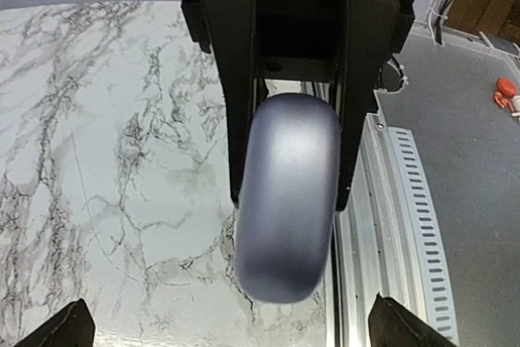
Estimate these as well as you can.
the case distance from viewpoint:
3.5in
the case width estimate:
1.1in
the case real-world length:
2.4in
